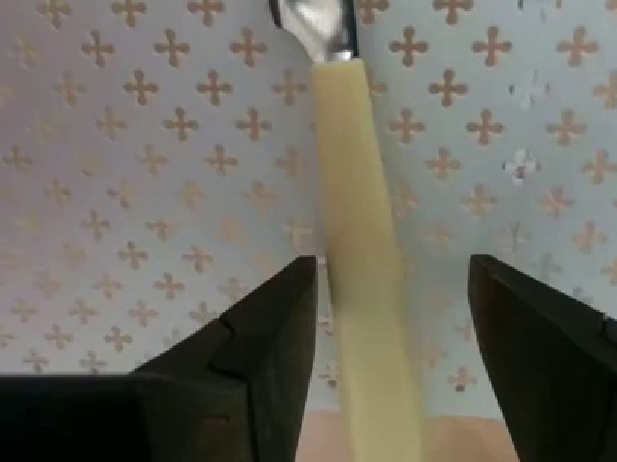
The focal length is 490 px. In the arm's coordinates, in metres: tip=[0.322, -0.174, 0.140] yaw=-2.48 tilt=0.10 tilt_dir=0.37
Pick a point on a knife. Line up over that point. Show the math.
Knife: at (350, 204)
Where the gripper would land: (391, 273)
Offset right in the picture ≈ -0.009 m
Offset up in the picture ≈ 0.016 m
Picture right, in the arm's axes = (cos(yaw), sin(yaw)) = (cos(-2.48), sin(-2.48)) = (-0.789, -0.614)
Picture up, in the arm's axes = (-sin(yaw), cos(yaw)) = (0.614, -0.789)
Move = offset right × picture right + offset up × picture up = -0.009 × (-0.789, -0.614) + 0.016 × (0.614, -0.789) = (0.017, -0.007) m
Goal = tip + move = (0.322, -0.174) + (0.017, -0.007) = (0.339, -0.181) m
Length of the move = √(0.017² + (-0.007)²) = 0.018 m
Lined up already (within 0.02 m)? 0.018 < 0.02, so yes
